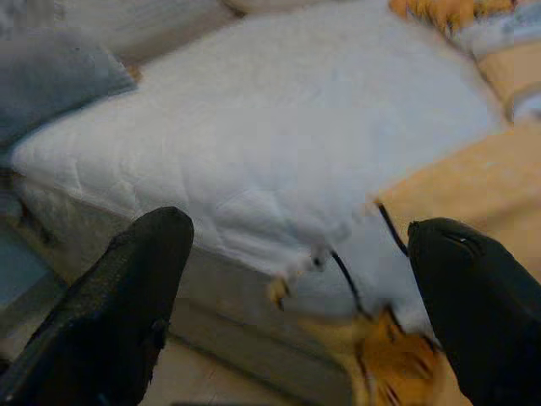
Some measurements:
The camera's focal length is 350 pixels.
what's the real distance the spot at <73, 180> to the white mattress at pixel <279, 144>
I need it in inches. Reply in plain English. Taking depth into account, the spot at <73, 180> and the white mattress at pixel <279, 144> are 17.5 in apart.
How much distance separates the camera from the spot at <456, 271>? I need it in inches. Reply in plain English. The z-distance from the camera to the spot at <456, 271> is 3.0 in.
What's the z-distance of the white mattress at pixel <279, 144> from the camera? I need it in inches. Reply in plain English. The camera sees the white mattress at pixel <279, 144> at a depth of 19.4 in.
Could you figure out which of the spot at <38, 58> and the spot at <301, 78> is farther away? Reply in plain English. Comparing the spot at <301, 78> and the spot at <38, 58>, the more distant object is the spot at <38, 58>.
Next: the spot at <73, 180> or the spot at <261, 275>, which is closer to the camera? Reply in plain English. Between the spot at <261, 275> and the spot at <73, 180>, the nearer to the camera turns out to be the spot at <261, 275>.
From this vantage point, how far off is the spot at <390, 233>? I need it in inches. Reply in plain English. The spot at <390, 233> lies at roughly 13.4 in from the camera.
